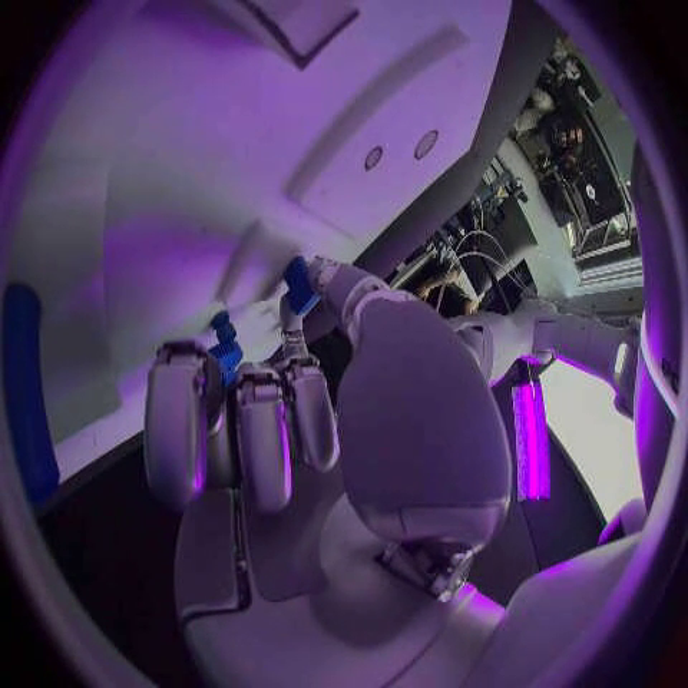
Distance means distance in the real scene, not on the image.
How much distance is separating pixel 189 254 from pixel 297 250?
70mm

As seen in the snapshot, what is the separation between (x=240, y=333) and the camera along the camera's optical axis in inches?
6.82

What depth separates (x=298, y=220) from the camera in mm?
103

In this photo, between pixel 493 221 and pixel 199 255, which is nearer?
pixel 199 255

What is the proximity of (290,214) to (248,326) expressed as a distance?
110mm

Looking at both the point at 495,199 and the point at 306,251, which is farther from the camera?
the point at 495,199

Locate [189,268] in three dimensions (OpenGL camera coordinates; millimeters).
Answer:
(-71, 29, -74)

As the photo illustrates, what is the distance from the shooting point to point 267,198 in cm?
7.8

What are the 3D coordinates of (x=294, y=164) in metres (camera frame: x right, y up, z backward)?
(-0.020, 0.065, -0.071)

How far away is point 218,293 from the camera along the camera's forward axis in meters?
0.105

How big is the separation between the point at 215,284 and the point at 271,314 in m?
0.098

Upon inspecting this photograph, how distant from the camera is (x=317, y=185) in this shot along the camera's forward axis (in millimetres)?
82

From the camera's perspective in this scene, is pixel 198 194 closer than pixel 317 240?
Yes

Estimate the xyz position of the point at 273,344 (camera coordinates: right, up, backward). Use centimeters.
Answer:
(-10.3, -0.1, -29.6)

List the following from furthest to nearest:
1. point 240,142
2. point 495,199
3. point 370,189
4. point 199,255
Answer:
point 495,199 > point 370,189 > point 199,255 > point 240,142

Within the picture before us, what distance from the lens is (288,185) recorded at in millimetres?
79

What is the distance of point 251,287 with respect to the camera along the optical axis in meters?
0.116

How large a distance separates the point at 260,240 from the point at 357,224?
90 mm

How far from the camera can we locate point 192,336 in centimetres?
11.4

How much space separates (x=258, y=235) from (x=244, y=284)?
3.0 cm

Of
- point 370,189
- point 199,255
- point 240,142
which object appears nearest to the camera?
point 240,142

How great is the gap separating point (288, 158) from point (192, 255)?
0.055 m

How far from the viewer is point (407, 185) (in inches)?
5.66
